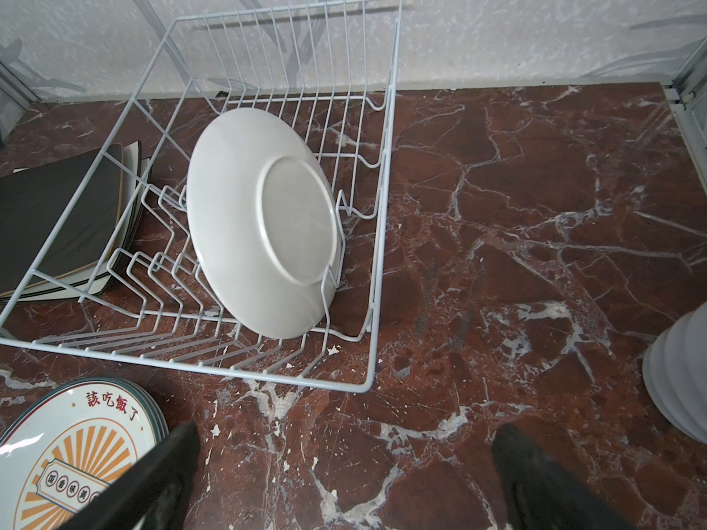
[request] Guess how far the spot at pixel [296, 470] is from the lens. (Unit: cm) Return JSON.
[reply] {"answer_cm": 28.3}
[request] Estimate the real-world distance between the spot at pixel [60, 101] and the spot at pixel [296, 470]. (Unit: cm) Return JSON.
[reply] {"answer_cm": 83.6}
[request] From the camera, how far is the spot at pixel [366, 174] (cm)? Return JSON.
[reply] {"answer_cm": 42.2}
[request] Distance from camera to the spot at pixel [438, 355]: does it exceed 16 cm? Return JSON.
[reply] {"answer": true}
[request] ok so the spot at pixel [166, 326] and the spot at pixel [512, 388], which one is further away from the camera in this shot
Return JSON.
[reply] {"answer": "spot at pixel [166, 326]"}
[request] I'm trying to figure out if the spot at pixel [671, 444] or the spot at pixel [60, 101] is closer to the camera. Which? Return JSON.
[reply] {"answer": "spot at pixel [671, 444]"}
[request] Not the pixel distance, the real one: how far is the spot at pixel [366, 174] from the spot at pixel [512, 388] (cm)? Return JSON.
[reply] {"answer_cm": 29.7}
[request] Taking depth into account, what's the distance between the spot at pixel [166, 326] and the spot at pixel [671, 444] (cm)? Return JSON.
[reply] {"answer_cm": 51.6}
